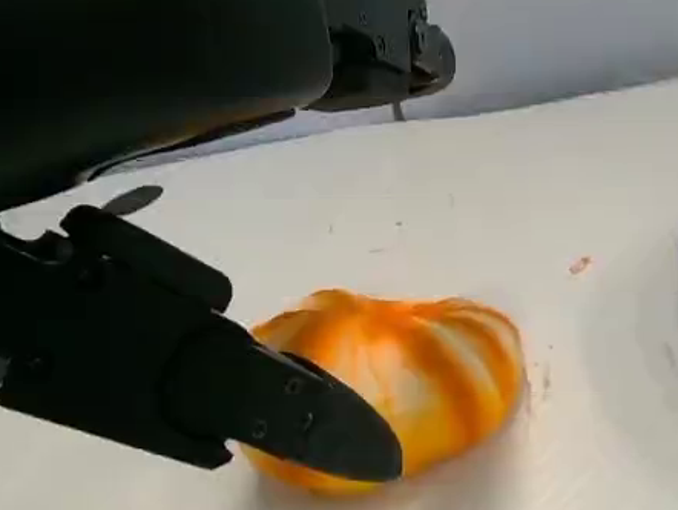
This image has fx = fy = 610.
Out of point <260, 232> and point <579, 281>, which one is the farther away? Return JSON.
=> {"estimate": "point <260, 232>"}
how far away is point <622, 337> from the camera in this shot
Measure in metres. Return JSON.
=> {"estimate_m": 0.240}
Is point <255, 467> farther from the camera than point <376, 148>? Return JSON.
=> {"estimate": false}
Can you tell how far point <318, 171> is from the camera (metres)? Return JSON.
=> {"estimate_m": 0.481}
